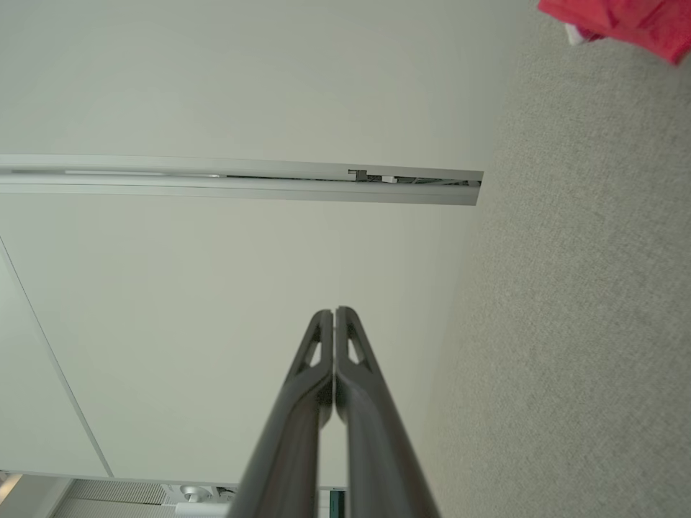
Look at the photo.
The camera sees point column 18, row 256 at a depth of 19.9 inches.
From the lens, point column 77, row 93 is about 15.9 inches away.
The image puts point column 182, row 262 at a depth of 20.4 inches.
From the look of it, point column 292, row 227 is 19.7 inches from the camera.
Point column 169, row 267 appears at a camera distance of 20.5 inches.
